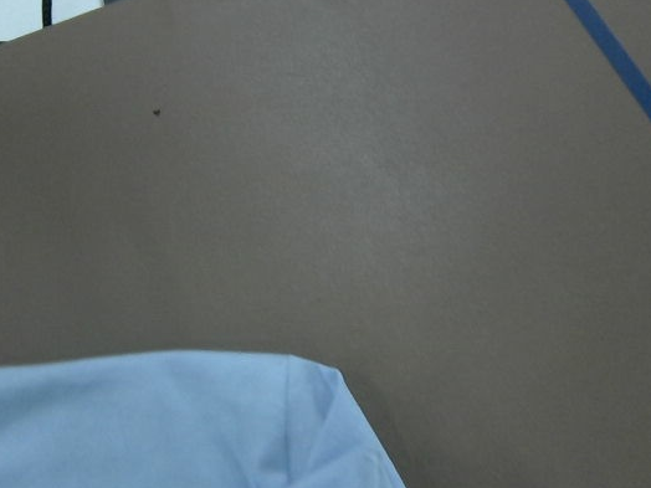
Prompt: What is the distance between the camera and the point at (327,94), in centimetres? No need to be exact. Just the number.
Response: 28

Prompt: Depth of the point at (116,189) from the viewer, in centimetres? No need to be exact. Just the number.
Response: 27

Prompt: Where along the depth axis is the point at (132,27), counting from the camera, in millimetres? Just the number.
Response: 306

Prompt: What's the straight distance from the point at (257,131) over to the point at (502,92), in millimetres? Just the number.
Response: 119

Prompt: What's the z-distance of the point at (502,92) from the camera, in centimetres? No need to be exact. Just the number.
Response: 28

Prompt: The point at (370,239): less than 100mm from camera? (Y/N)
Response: N

